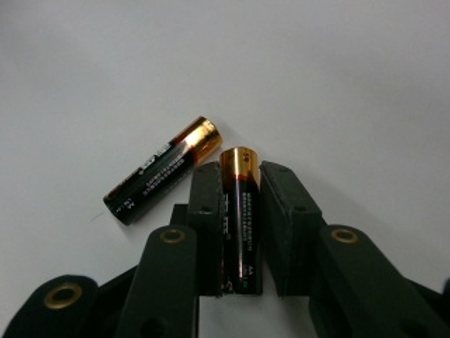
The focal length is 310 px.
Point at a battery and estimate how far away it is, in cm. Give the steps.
Location: (131, 199)
Endpoints: (114, 213), (215, 127)
Size in pixels = √((215 - 114)² + (213 - 127)²) = 133 px
Actual size ≈ 4.7 cm
Depth = focal length · actual size / size in pixels = 310 · 4.7 / 133 = 11.0 cm
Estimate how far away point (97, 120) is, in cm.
14.0
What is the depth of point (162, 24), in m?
0.162
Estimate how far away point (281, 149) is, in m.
0.119
